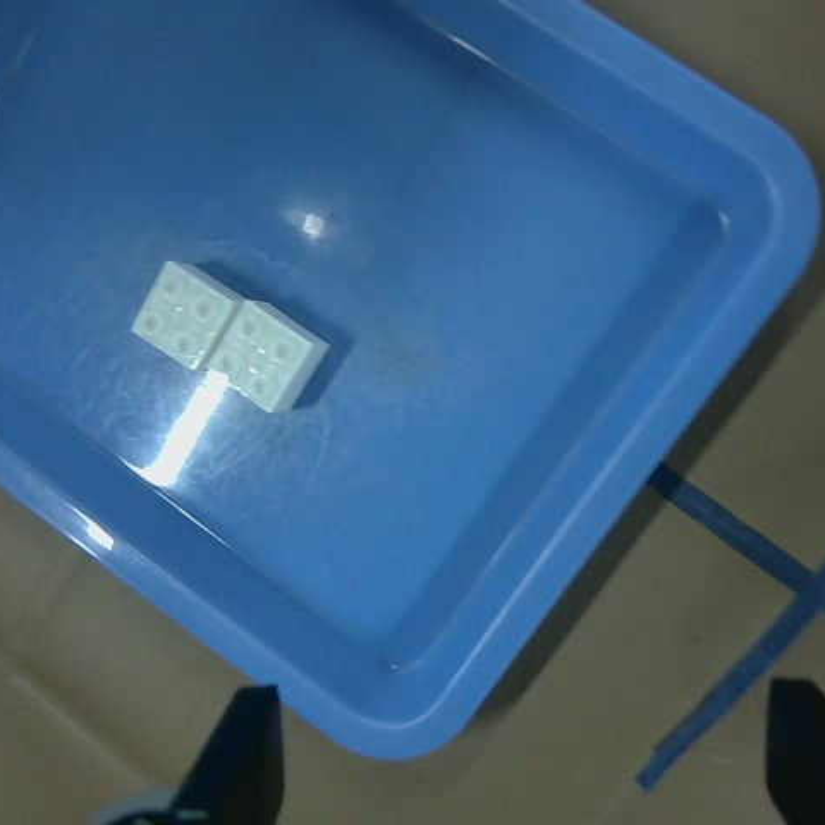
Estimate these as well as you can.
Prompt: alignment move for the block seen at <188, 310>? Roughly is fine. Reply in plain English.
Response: Just 117mm to the left and 80mm up.

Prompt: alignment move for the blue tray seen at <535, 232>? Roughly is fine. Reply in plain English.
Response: Just 16mm to the right and 109mm up.

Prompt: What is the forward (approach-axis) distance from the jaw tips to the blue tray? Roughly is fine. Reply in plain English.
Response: Roughly 154mm ahead of the tips.

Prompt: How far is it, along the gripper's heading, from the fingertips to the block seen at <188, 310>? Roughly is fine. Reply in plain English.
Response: About 157mm, forward only.

